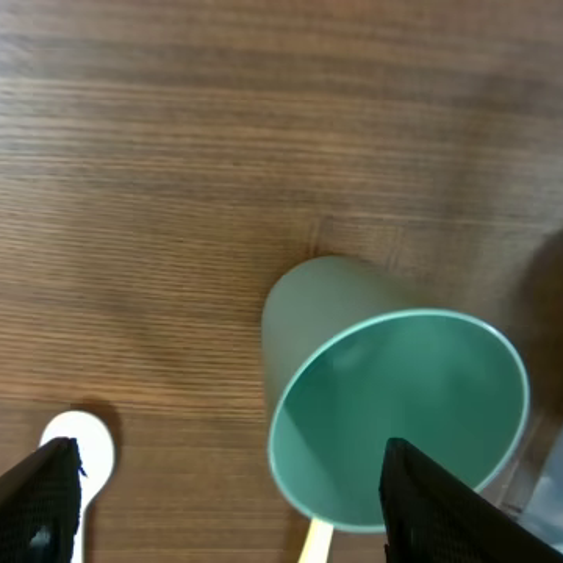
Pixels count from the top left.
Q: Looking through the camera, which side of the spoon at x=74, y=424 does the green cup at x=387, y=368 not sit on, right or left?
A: left
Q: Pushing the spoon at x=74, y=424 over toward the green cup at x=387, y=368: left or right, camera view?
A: right
